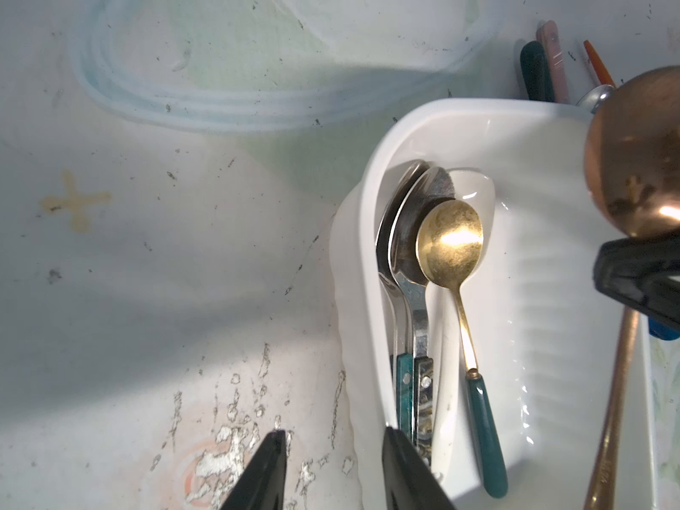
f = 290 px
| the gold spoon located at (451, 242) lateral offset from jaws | right by 0.06 m |
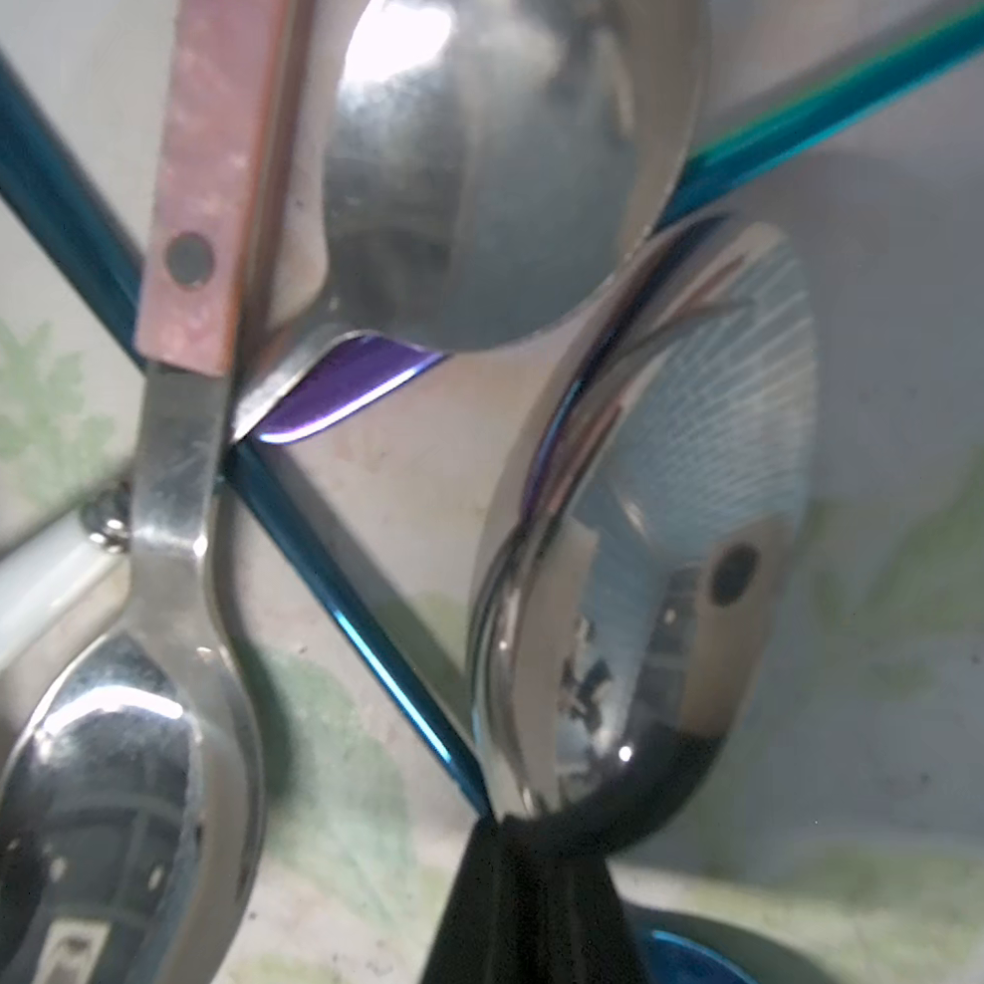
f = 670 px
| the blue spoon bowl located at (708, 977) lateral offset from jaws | right by 0.03 m |
